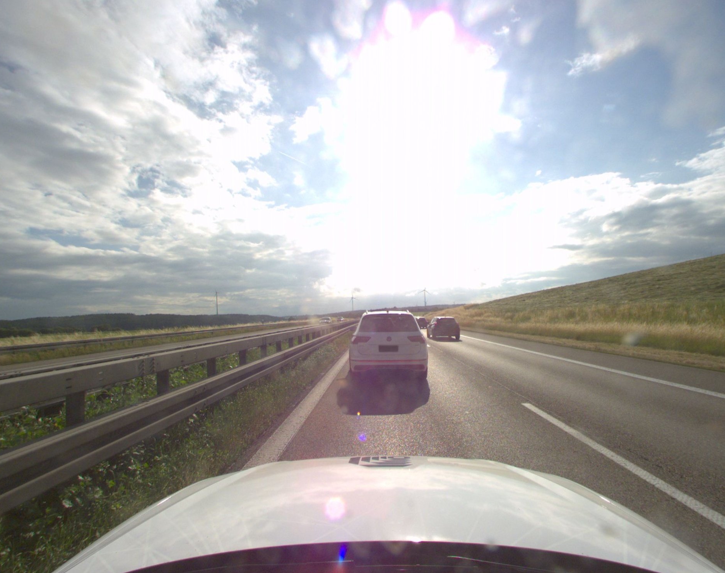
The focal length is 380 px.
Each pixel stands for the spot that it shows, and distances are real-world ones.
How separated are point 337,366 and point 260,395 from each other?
535cm

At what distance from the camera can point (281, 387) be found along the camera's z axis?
698 cm

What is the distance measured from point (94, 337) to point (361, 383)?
76.9ft

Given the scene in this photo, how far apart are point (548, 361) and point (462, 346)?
20.7 feet

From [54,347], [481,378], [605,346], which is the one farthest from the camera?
[54,347]

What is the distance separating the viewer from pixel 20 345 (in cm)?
1802

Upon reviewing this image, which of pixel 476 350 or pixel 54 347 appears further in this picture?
pixel 54 347

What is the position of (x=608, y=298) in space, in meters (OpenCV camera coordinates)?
(38.11, 1.90, 56.80)

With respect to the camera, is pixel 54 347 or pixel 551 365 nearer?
pixel 551 365

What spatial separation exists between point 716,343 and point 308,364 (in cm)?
1529

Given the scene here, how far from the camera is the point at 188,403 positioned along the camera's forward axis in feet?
14.1

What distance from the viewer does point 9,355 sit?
1664 centimetres

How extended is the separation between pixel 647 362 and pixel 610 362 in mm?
1215

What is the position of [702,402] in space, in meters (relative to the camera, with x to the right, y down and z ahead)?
(5.70, 1.92, 5.98)

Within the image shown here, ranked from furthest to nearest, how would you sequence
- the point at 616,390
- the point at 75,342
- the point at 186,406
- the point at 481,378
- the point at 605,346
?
the point at 75,342, the point at 605,346, the point at 481,378, the point at 616,390, the point at 186,406

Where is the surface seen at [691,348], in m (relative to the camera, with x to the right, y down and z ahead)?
(13.16, 2.43, 14.45)

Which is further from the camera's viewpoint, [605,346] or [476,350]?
[605,346]

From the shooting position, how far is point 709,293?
1578 inches

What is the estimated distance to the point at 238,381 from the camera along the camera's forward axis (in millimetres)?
5763

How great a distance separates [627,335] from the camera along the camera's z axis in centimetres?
1854

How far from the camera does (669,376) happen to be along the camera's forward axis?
8.72 meters

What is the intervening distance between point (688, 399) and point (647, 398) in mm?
653

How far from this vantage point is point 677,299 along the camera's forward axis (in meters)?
41.1
